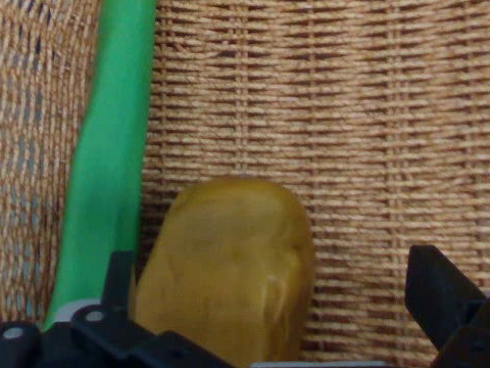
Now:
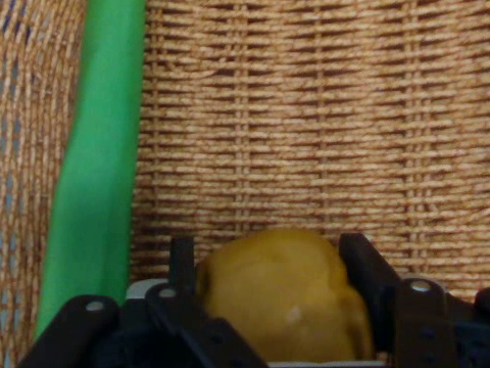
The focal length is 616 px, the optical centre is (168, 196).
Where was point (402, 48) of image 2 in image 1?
[385, 35]
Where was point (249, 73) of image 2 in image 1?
[249, 54]
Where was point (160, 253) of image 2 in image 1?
[166, 217]
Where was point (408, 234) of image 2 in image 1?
[387, 200]
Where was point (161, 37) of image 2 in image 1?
[170, 20]
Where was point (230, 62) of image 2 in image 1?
[232, 45]
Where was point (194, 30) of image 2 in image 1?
[200, 15]
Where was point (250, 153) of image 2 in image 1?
[248, 127]
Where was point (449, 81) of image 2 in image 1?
[426, 65]
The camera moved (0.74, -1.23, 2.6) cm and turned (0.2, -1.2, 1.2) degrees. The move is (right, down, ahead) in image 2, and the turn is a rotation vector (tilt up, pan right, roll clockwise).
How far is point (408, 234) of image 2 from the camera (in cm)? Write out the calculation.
In image 1: (387, 200)
Lens distortion: small
Corrected for the turn = (387, 200) rotated by (-0.2, 1.2, -1.2) degrees = (402, 197)
Shift in y = 197 - 234 = -37 px
Pixels from centre = 197 - 196 = 1 px
Depth = (focal length * move down - pixels from centre * move ahead) / shift = (616 * (-1.23) - 1 * 2.6) / (-37) = (-757.68 - 2.6) / (-37) = -760.28 / (-37) = 20.5 cm
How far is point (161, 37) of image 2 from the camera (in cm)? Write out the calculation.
In image 1: (170, 20)
Lens distortion: small
Corrected for the turn = (170, 20) rotated by (-0.2, 1.2, -1.2) degrees = (179, 22)
Shift in x = 179 - 161 = 18 px
Pixels from centre = 179 - 168 = 11 px
Depth = (focal length * move right - pixels from centre * move ahead) / shift = (616 * 0.74 - 11 * 2.6) / 18 = (455.84 - 28.6) / 18 = 427.24 / 18 = 23.7 cm
